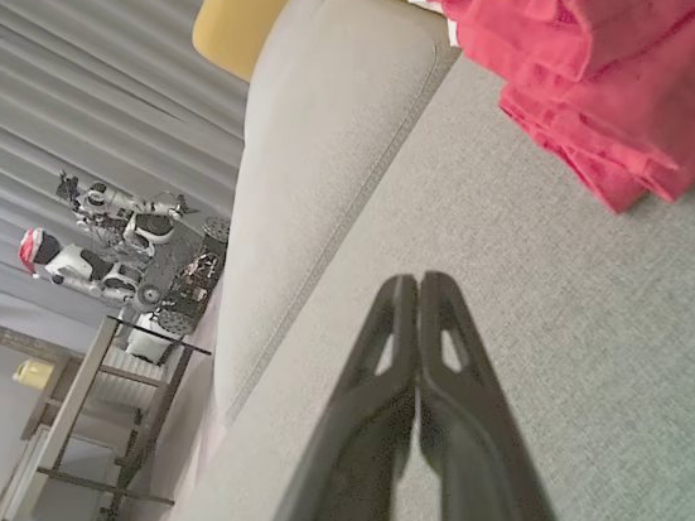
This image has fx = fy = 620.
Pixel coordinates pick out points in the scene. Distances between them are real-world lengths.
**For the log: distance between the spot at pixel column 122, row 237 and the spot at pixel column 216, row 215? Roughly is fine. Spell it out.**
Twenty-one inches.

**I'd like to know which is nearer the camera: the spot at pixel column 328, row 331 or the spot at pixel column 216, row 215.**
The spot at pixel column 328, row 331.

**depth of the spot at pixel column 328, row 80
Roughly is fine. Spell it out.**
Thirty-five inches.

